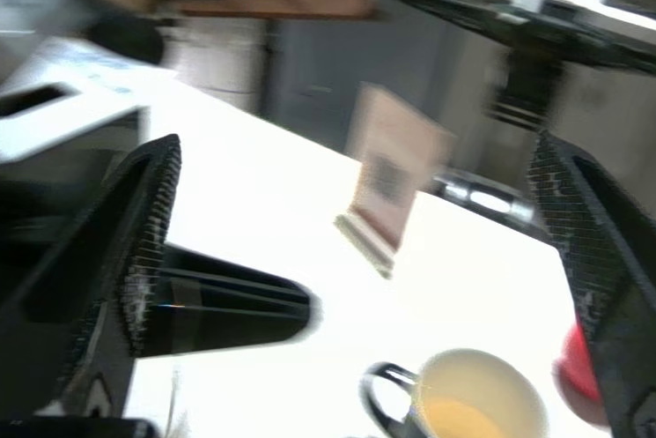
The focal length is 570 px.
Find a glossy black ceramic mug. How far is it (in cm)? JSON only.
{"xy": [470, 434], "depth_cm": 36.8}
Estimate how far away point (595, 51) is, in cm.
124.5
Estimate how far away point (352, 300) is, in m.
0.534
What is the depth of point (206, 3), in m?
1.287
